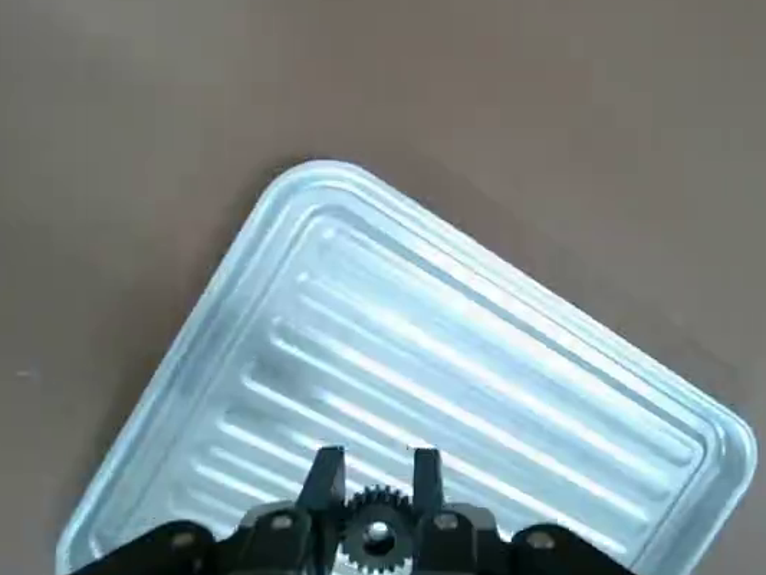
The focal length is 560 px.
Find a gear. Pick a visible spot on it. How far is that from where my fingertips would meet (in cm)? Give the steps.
Where the fingertips would meet: at (381, 477), depth ≈ 15.6 cm
Gear: at (377, 539), depth ≈ 15.1 cm
Ahead = object depth - fingertip depth = 15.1 - 15.6 = -0.5 cm
Right of the fingertips ≈ -0.1 cm
Down from the fingertips ≈ 1.5 cm
Straight-line distance = sqrt(ahead^2 + right^2 + down^2) = sqrt((-0.5)^2 + (-0.1)^2 + 1.5^2) = 1.6 cm
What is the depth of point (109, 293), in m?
0.205
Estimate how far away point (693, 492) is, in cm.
26.8
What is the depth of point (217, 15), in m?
0.195
